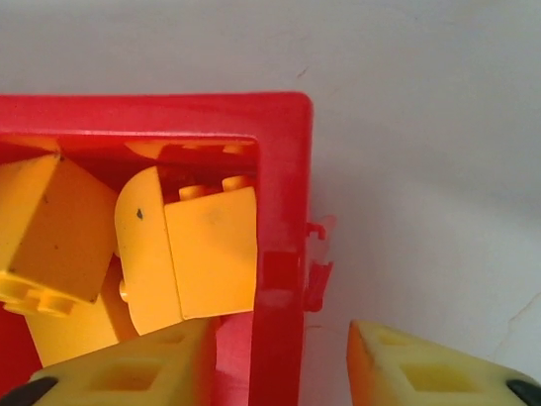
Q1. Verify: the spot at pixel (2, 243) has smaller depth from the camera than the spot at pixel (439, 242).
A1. yes

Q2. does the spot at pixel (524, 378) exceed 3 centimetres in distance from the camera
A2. yes

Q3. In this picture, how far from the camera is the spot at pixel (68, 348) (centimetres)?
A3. roughly 13.4 centimetres

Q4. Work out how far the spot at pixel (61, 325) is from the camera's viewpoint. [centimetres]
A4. roughly 13.4 centimetres

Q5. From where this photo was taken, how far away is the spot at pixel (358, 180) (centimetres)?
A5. roughly 15.0 centimetres

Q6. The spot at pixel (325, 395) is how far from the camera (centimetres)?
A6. roughly 15.3 centimetres

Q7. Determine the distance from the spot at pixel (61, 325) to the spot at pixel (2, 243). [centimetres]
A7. roughly 4.1 centimetres

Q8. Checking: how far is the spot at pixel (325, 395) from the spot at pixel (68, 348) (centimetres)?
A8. roughly 9.6 centimetres

